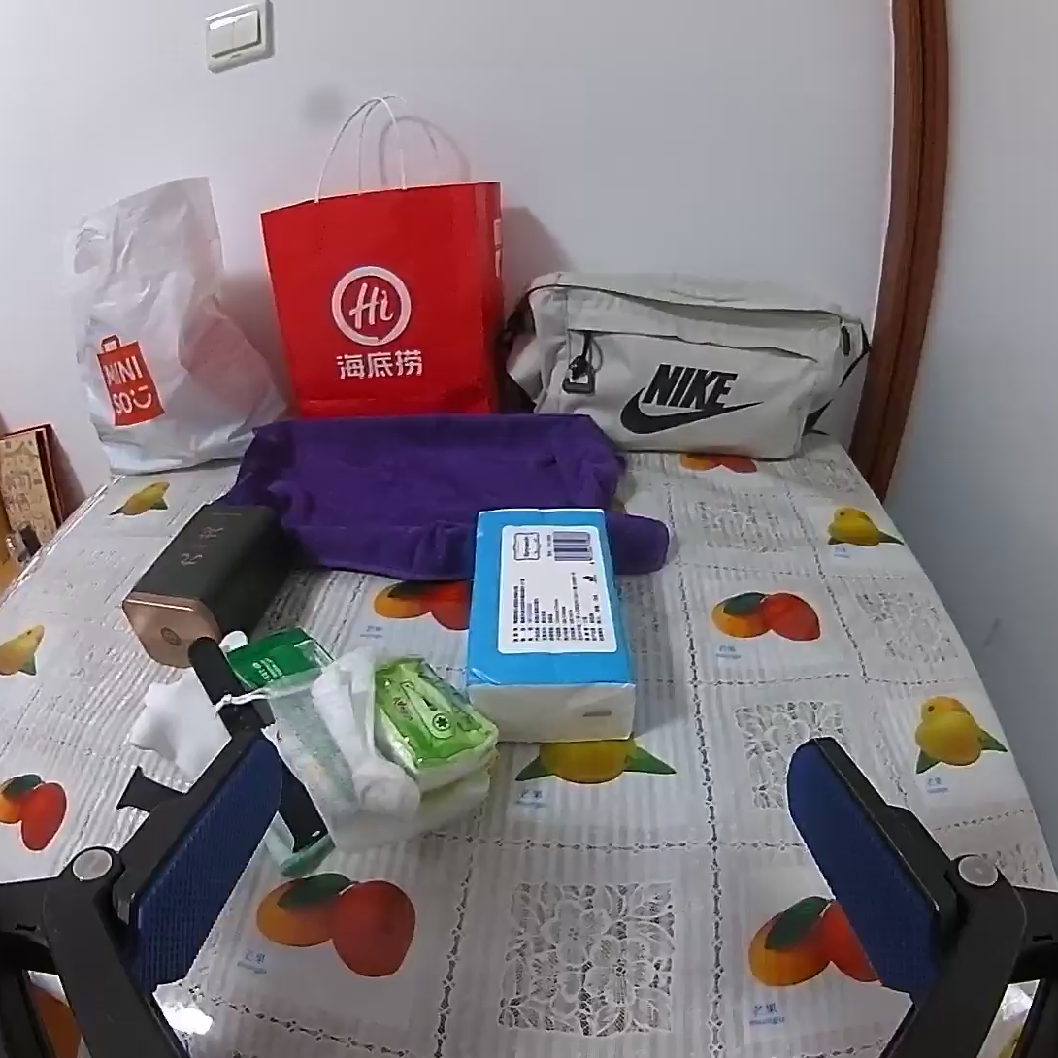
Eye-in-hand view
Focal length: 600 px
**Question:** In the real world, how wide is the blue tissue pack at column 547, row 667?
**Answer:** 8.6 cm

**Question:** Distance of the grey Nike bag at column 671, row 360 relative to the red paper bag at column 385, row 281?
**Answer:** 29.3 cm

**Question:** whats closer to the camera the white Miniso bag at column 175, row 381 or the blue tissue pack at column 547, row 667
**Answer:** the blue tissue pack

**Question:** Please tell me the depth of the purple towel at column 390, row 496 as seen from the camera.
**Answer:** 53.8 cm

